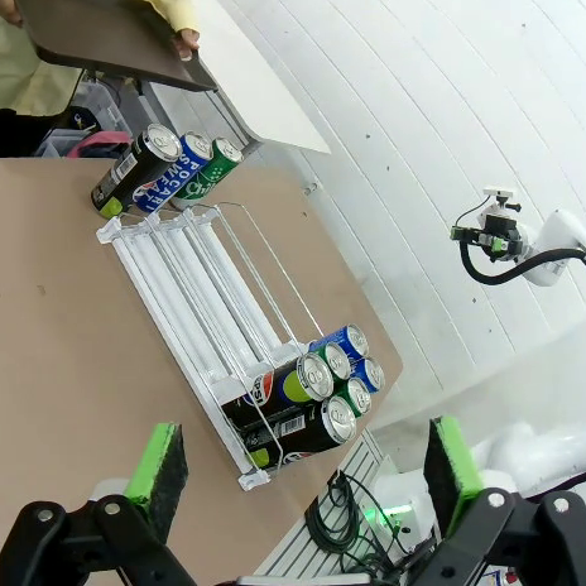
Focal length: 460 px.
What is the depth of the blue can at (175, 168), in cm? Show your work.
Real span: about 13.5 cm
Edge pixels: (137, 207), (206, 138)
Span in the image = sqrt((206 - 137)^2 + (207 - 138)^2) = 98 px
Depth = focal length * real span / span in the image = 460 * 13.5 / 98 = 63.4 cm
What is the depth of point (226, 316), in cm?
66.6
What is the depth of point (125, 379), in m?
0.496
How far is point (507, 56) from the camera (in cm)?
149.8
